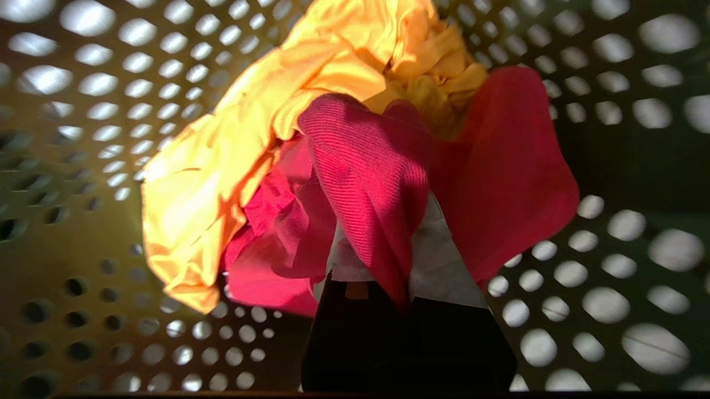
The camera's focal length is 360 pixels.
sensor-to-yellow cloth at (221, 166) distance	30 centimeters.
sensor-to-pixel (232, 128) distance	30 centimeters.
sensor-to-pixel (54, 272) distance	26 centimeters.
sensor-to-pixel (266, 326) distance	38 centimeters.
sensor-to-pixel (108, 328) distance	28 centimeters.
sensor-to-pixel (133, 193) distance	32 centimeters.
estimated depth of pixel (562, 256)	23 centimeters.
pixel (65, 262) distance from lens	27 centimeters.
